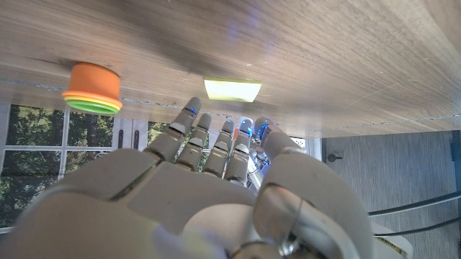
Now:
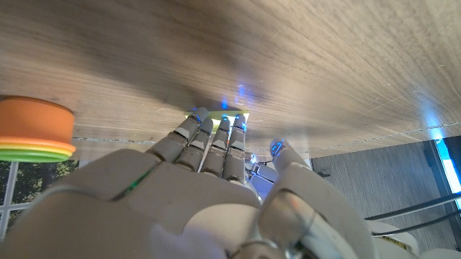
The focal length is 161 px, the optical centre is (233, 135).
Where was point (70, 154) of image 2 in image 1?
[118, 108]
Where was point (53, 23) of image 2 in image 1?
[122, 17]
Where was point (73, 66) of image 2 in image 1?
[128, 44]
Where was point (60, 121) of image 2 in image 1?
[113, 83]
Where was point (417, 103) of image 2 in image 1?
[415, 91]
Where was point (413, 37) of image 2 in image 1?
[391, 35]
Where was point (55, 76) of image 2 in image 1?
[114, 50]
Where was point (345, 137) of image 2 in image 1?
[351, 119]
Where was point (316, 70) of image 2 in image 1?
[311, 56]
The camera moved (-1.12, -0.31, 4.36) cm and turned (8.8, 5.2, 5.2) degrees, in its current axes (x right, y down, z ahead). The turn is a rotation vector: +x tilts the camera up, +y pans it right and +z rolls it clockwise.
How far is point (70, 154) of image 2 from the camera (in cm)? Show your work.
Same point in image 1: (118, 108)
Lens distortion: small
Corrected for the turn = (118, 108) rotated by (-8.8, -5.2, -5.2) degrees = (95, 144)
Disparity in x = 95 - 70 = 25 px
Pixels from centre = 95 - 233 = -138 px
Depth = (focal length × move right - pixels from centre × move ahead) / disparity = (161 × (-1.12) - (-138) × 4.36) / 25 = (-180.32 - (-601.68)) / 25 = 421.36 / 25 = 16.9 cm
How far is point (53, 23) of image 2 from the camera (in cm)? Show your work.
Same point in image 1: (122, 17)
Lens distortion: small, but non-square pixels can throw off triangulation
Estimated depth ≈ 8.3 cm
